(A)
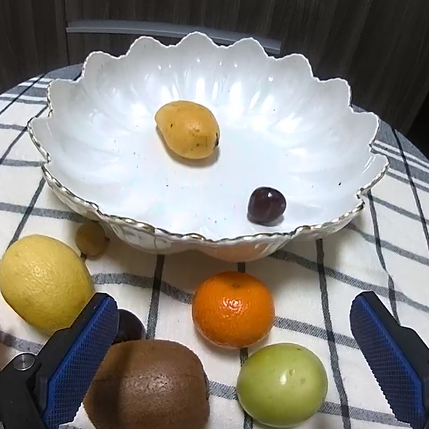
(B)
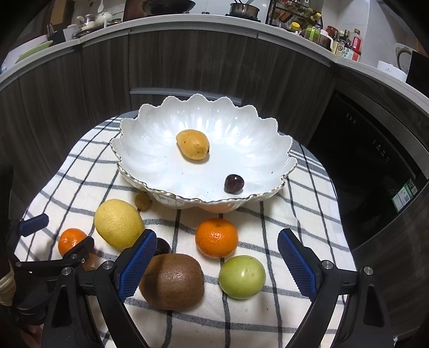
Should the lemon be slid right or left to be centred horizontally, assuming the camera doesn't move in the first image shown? right
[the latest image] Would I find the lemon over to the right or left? left
